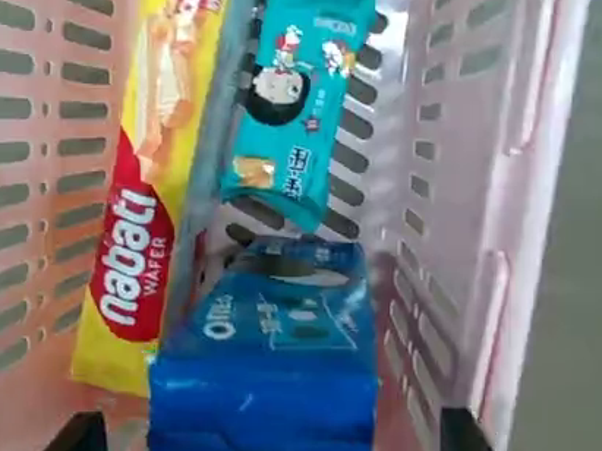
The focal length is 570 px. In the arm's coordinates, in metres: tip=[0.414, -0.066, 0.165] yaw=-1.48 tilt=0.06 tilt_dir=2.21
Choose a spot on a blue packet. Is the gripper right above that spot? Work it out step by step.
Blue packet: at (261, 448)
Where the gripper would land: (278, 413)
Offset right in the picture ≈ -0.003 m
Offset up in the picture ≈ -0.003 m
Picture right, in the arm's axes = (cos(yaw), sin(yaw)) = (cos(-1.48), sin(-1.48)) = (0.091, -0.996)
Picture up, in the arm's axes = (-sin(yaw), cos(yaw)) = (0.996, 0.091)
Move = offset right × picture right + offset up × picture up = -0.003 × (0.091, -0.996) + (-0.003) × (0.996, 0.091) = (-0.003, 0.003) m
Goal = tip + move = (0.414, -0.066) + (-0.003, 0.003) = (0.411, -0.063) m
Distance to move = √((-0.003)² + 0.003²) = 0.004 m
Lined up (within 0.02 m)? 0.004 < 0.02, so yes
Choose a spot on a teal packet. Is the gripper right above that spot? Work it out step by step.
Teal packet: at (299, 103)
Where the gripper would land: (278, 413)
Offset right in the picture ≈ -0.002 m
Offset up in the picture ≈ 0.089 m
Picture right, in the arm's axes = (cos(yaw), sin(yaw)) = (cos(-1.48), sin(-1.48)) = (0.091, -0.996)
Picture up, in the arm's axes = (-sin(yaw), cos(yaw)) = (0.996, 0.091)
Move = offset right × picture right + offset up × picture up = -0.002 × (0.091, -0.996) + 0.089 × (0.996, 0.091) = (0.088, 0.010) m
Goal = tip + move = (0.414, -0.066) + (0.088, 0.010) = (0.502, -0.056) m
Distance to move = √(0.088² + 0.010²) = 0.089 m
Lined up (within 0.02 m)? 0.089 ≥ 0.02, so no
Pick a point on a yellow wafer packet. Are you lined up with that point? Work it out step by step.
Yellow wafer packet: at (167, 214)
Where the gripper would land: (278, 413)
Offset right in the picture ≈ -0.049 m
Offset up in the picture ≈ 0.046 m
Picture right, in the arm's axes = (cos(yaw), sin(yaw)) = (cos(-1.48), sin(-1.48)) = (0.091, -0.996)
Picture up, in the arm's axes = (-sin(yaw), cos(yaw)) = (0.996, 0.091)
Move = offset right × picture right + offset up × picture up = -0.049 × (0.091, -0.996) + 0.046 × (0.996, 0.091) = (0.041, 0.053) m
Goal = tip + move = (0.414, -0.066) + (0.041, 0.053) = (0.455, -0.013) m
Distance to move = √(0.041² + 0.053²) = 0.067 m
Lined up (within 0.02 m)? 0.067 ≥ 0.02, so no
